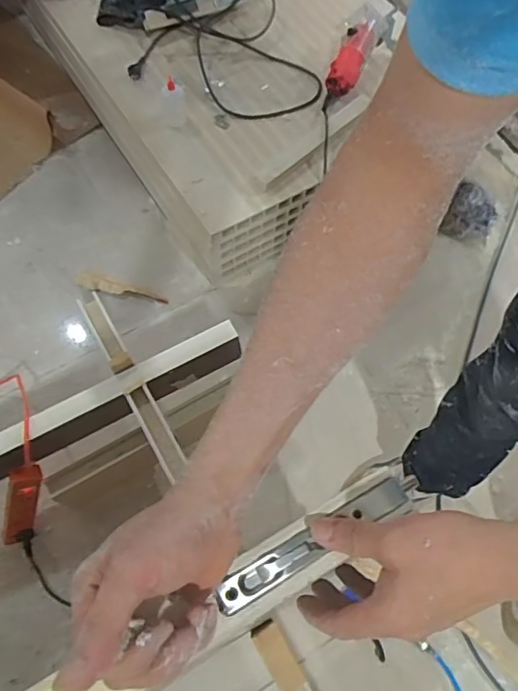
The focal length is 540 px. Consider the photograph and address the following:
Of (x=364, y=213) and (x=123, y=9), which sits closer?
(x=364, y=213)

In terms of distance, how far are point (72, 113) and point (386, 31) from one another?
3.272 feet

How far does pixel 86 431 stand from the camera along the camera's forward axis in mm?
1048

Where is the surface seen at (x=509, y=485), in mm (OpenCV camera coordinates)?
(569, 318, 1218)

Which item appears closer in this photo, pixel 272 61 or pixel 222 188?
pixel 222 188

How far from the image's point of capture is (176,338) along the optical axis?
137.8 cm

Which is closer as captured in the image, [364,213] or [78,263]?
[364,213]

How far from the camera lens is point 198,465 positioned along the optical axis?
339mm

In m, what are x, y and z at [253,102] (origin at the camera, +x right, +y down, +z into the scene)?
(-0.013, -0.630, 1.393)

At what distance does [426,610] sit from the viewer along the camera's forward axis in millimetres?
328

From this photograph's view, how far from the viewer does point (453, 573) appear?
1.042 feet

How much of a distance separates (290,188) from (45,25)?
1.140 m

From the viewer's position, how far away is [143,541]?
0.984 feet

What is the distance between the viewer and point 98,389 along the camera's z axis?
995 millimetres

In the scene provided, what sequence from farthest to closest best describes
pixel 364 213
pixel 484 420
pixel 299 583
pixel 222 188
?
pixel 222 188
pixel 484 420
pixel 299 583
pixel 364 213

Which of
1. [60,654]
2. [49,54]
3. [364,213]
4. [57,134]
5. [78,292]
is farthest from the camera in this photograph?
[49,54]

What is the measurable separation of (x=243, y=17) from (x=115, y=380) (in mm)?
1178

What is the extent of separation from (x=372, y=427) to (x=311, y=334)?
3.232 feet

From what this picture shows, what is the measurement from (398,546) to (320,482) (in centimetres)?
89.3

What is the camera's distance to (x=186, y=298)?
142.2 centimetres

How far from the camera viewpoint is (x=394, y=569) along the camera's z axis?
1.116ft

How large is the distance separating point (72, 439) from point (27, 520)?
0.703 ft

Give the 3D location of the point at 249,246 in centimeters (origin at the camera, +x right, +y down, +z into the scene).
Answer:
(-2.2, -24.6, 133.0)
